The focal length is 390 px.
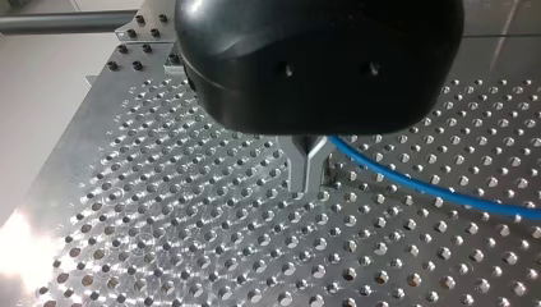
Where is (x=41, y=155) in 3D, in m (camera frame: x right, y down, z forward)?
(-0.824, -0.036, 1.375)

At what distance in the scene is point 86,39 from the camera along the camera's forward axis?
5.827 feet

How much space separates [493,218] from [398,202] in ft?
0.205

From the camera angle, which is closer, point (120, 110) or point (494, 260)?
point (494, 260)

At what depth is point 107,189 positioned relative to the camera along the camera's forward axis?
324 millimetres

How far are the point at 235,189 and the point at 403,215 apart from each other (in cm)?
12.9

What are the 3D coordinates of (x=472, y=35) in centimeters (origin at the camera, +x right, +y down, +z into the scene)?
(19.9, -13.1, 39.1)

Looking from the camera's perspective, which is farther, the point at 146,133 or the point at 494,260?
the point at 146,133

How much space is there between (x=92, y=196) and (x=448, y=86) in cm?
32.3

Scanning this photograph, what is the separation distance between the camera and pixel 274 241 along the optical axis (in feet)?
0.910

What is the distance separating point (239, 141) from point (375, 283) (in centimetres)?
16.3

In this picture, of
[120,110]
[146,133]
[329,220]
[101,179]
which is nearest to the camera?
[329,220]

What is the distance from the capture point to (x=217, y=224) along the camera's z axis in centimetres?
29.1

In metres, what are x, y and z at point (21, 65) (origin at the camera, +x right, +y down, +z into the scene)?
(-1.123, -0.440, 1.717)

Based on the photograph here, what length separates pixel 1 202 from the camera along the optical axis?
1.264 meters

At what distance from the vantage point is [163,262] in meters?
0.278

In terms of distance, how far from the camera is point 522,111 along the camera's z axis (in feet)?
1.057

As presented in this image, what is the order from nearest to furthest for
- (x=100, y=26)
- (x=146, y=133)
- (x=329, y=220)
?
(x=329, y=220), (x=146, y=133), (x=100, y=26)

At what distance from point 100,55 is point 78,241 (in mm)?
1606

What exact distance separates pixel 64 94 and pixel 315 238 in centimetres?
159.0

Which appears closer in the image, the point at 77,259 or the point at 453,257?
the point at 453,257

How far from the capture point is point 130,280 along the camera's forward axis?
0.272 meters

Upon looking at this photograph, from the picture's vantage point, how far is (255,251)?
27.5 centimetres
